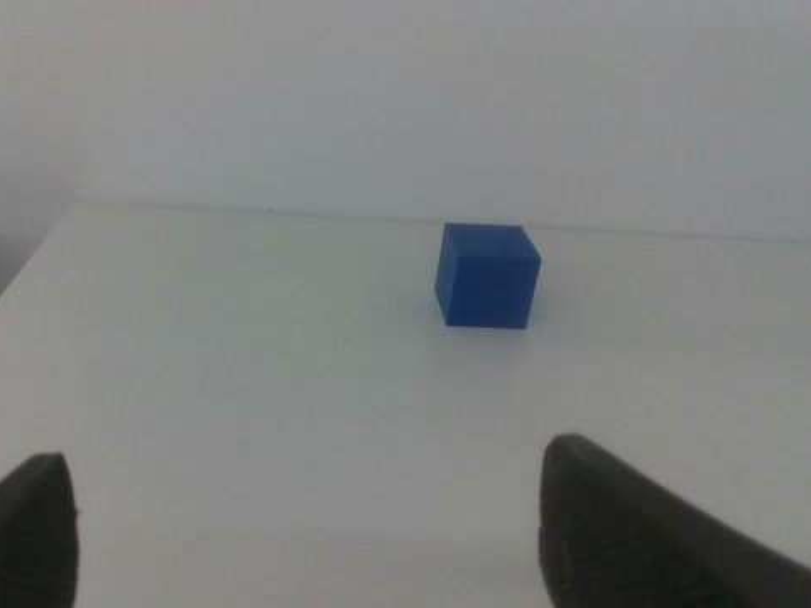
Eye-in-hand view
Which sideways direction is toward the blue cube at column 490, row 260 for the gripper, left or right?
right

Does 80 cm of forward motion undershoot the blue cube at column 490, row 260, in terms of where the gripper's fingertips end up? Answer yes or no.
no

